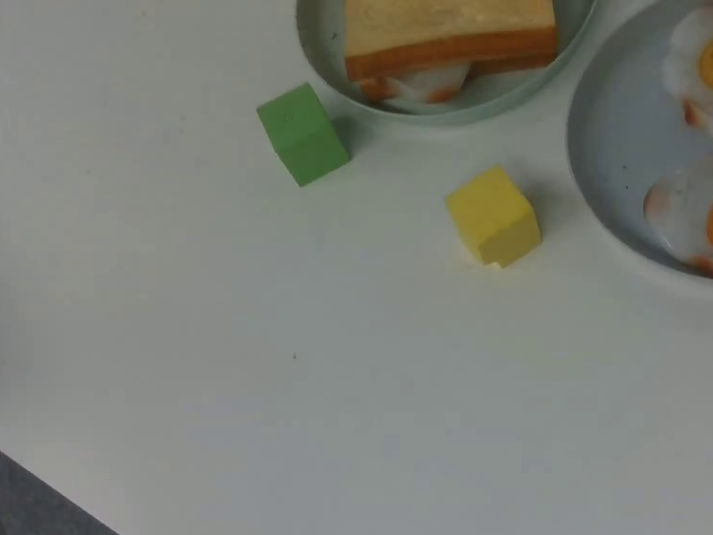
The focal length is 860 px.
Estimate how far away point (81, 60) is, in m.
0.593
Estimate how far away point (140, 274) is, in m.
0.516
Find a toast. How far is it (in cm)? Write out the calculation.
Pixel: (407, 34)
Endpoints: (346, 41), (557, 41)
Size in pixels = 557 - 346 = 211 px
Physical size ≈ 11.8 cm
Depth = focal length × physical size / size in pixels = 860 × 11.8 / 211 = 48.1 cm
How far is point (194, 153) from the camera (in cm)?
54.2
